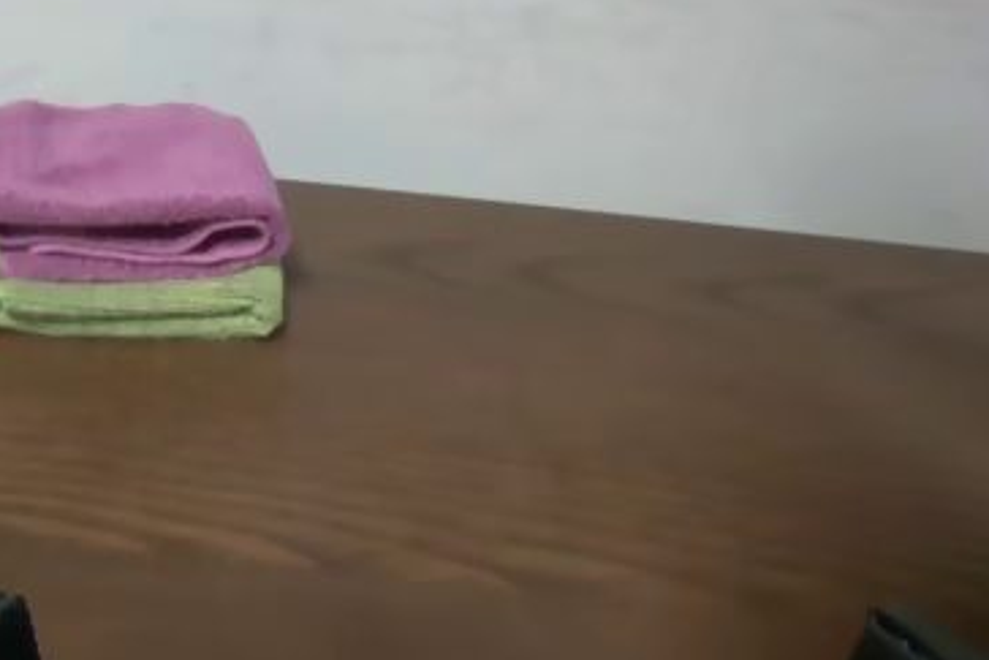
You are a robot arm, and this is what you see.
Which side should I shove the lime-green cloth at (221, 305) from, left or right, so it slides out of the frame across the closer side edge?
right
Starting at the middle of the photo, does the path to the purple cloth at (112, 194) head away from or towards the right border?
away from
